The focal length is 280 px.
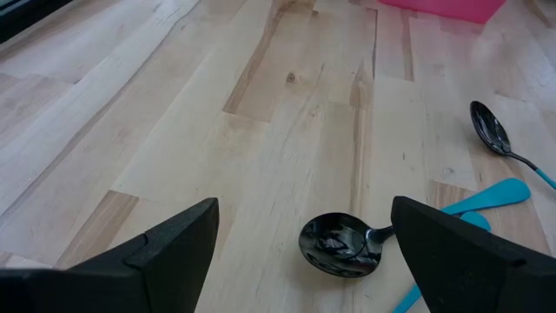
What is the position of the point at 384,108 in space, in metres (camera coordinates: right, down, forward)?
(0.099, -0.049, 0.269)

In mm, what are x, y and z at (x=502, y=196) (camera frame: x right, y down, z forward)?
(173, 29, 217)

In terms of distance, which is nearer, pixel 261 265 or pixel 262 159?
pixel 261 265

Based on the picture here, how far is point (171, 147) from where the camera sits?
21.5 cm

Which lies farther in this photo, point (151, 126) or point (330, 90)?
point (330, 90)

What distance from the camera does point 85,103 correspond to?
23.3cm

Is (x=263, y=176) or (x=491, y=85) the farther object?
(x=491, y=85)

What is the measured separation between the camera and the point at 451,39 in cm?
36.5

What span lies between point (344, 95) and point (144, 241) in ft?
0.789

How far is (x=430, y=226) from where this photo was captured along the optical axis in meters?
0.083

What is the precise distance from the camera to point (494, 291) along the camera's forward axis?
0.203ft

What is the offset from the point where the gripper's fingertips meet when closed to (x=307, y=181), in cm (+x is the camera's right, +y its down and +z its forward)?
(1.0, -0.3, 10.1)

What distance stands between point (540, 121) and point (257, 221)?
0.305 meters

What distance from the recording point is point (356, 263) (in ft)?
0.514

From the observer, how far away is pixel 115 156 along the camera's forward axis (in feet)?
0.674

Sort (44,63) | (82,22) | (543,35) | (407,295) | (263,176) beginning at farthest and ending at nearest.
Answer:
1. (543,35)
2. (82,22)
3. (44,63)
4. (263,176)
5. (407,295)

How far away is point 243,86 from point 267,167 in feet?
0.312

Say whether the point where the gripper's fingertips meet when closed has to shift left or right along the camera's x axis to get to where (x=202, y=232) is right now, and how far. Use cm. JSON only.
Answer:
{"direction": "left", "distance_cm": 3.5}

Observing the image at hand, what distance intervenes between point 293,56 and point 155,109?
15.4 cm

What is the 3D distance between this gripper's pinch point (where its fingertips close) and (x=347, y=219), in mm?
75

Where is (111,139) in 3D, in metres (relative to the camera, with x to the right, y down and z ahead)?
(-0.129, -0.015, 0.214)

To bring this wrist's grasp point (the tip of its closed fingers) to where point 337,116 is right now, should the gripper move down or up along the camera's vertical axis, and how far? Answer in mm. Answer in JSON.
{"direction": "up", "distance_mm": 57}

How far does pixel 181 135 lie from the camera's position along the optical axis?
0.224 m

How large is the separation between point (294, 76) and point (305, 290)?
7.85 inches

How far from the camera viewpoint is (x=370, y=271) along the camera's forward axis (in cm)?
16.2

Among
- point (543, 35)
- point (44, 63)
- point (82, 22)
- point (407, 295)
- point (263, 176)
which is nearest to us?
point (407, 295)

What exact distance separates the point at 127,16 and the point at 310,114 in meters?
0.245
